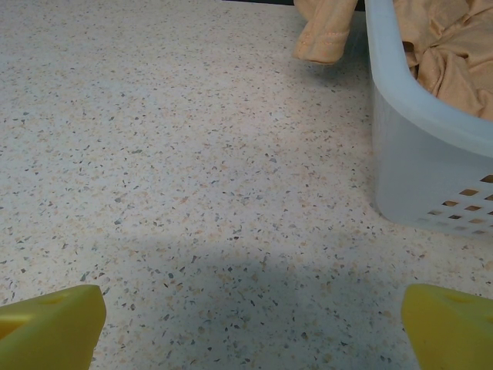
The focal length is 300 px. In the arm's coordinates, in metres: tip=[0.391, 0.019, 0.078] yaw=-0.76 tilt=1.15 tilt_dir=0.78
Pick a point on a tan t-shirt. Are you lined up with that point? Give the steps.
Tan t-shirt: at (454, 46)
Spot straight below the gripper: (245, 348)
Gap right in the picture ~ 0.143 m
Gap up in the picture ~ 0.175 m
Picture right, in the arm's axes = (cos(yaw), sin(yaw)) = (cos(-0.76), sin(-0.76)) = (0.725, -0.689)
Picture up, in the arm's axes = (-sin(yaw), cos(yaw)) = (0.689, 0.725)
Move = gap right * picture right + gap up * picture up = 0.143 * (0.725, -0.689) + 0.175 * (0.689, 0.725) = (0.224, 0.028) m
Target = tip + move = (0.391, 0.019) + (0.224, 0.028) = (0.615, 0.047) m
Length of the move = sqrt(0.224**2 + 0.028**2) = 0.226 m
Lined up (within 0.02 m)? 0.226 >= 0.02, so no
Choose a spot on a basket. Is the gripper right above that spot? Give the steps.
Basket: at (416, 154)
Spot straight below the gripper: (245, 348)
Gap right in the picture ~ 0.072 m
Gap up in the picture ~ 0.061 m
Picture right, in the arm's axes = (cos(yaw), sin(yaw)) = (cos(-0.76), sin(-0.76)) = (0.725, -0.689)
Picture up, in the arm's axes = (-sin(yaw), cos(yaw)) = (0.689, 0.725)
Move = gap right * picture right + gap up * picture up = 0.072 * (0.725, -0.689) + 0.061 * (0.689, 0.725) = (0.094, -0.005) m
Target = tip + move = (0.391, 0.019) + (0.094, -0.005) = (0.485, 0.014) m
Length of the move = sqrt(0.094**2 + (-0.005)**2) = 0.094 m
Lined up (within 0.02 m)? 0.094 >= 0.02, so no
